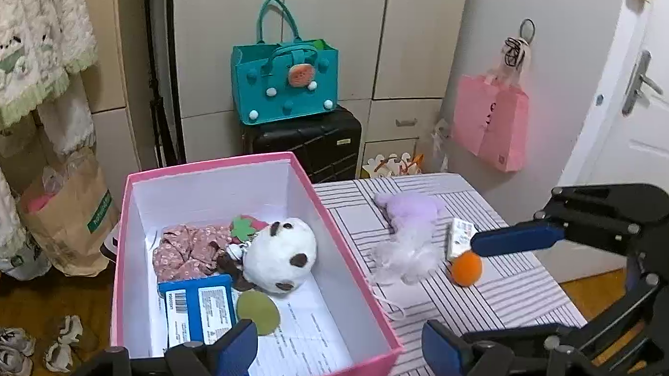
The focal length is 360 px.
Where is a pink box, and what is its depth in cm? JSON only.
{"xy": [263, 186], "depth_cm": 44.4}
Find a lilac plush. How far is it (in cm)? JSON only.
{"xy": [405, 208], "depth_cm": 50.2}
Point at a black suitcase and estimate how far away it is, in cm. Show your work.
Pixel: (325, 142)
Edges: (244, 153), (360, 141)
Apparent span = sqrt((360 - 244)**2 + (153 - 141)**2) = 117 px
Real span ~ 36.0 cm
Depth = focal length * real span / apparent span = 360 * 36.0 / 117 = 110.8 cm
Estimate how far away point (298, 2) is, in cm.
92.6
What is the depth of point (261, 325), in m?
0.351
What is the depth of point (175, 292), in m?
0.357
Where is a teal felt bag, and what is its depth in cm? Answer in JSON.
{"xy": [282, 80], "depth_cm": 91.5}
